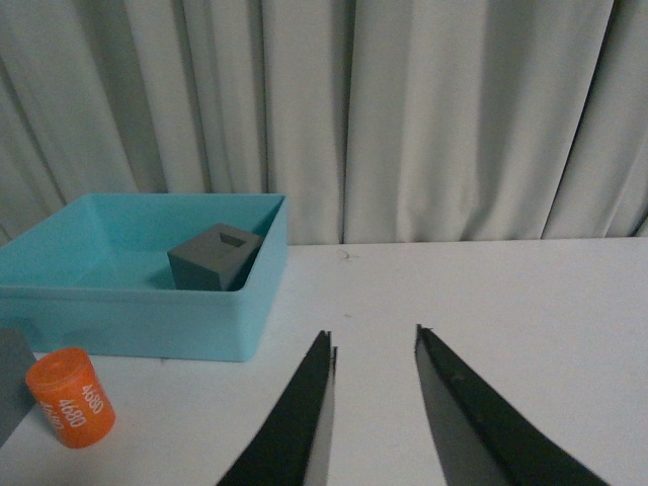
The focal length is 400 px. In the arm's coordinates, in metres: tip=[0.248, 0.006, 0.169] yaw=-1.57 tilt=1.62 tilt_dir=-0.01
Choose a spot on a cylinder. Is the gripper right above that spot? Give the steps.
Cylinder: pixel (62, 380)
Going straight down, the gripper lands: below the picture
Gap right in the picture ≈ -0.225 m
Gap up in the picture ≈ 0.157 m
Picture right, in the arm's axes = (cos(yaw), sin(yaw)) = (cos(-1.57), sin(-1.57)) = (0.001, -1.000)
Picture up, in the arm's axes = (-sin(yaw), cos(yaw)) = (1.000, 0.001)
Move = gap right × picture right + gap up × picture up = -0.225 × (0.001, -1.000) + 0.157 × (1.000, 0.001) = (0.157, 0.225) m
New position = tip + move = (0.248, 0.006) + (0.157, 0.225) = (0.405, 0.231) m
Distance to move = √(0.157² + 0.225²) = 0.274 m
Lined up (within 0.02 m)? 0.274 ≥ 0.02, so no
